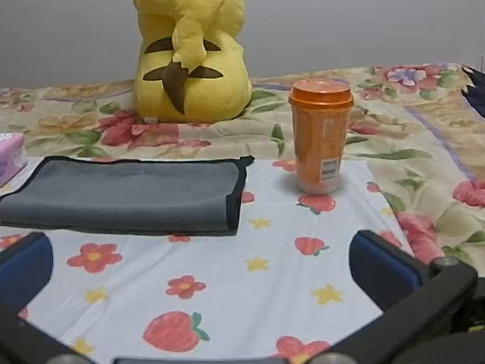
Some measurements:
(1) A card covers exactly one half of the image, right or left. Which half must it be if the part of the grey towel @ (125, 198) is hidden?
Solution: left
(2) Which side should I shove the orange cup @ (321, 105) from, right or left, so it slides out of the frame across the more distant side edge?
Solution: right
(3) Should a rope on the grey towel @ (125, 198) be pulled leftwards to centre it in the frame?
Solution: no
